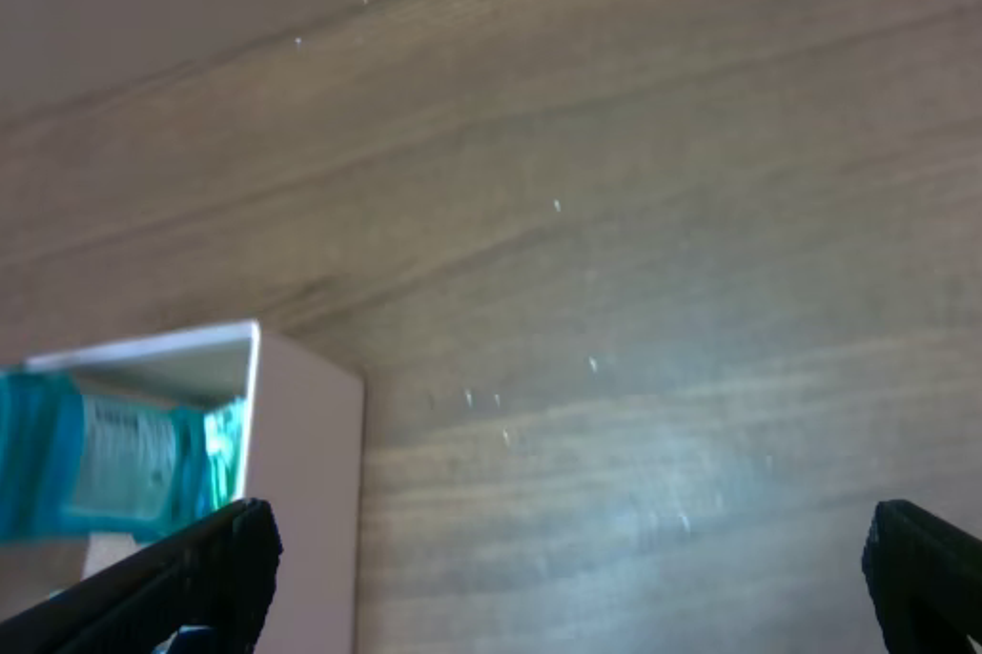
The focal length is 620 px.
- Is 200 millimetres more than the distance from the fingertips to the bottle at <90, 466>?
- No
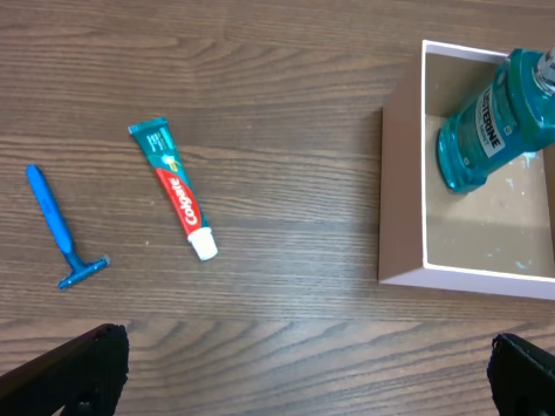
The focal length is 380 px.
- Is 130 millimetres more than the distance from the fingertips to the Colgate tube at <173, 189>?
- No
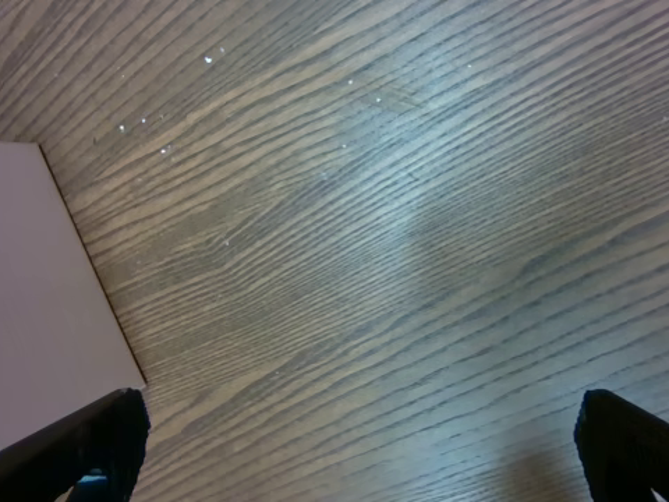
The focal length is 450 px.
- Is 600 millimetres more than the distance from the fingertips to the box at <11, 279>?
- Yes
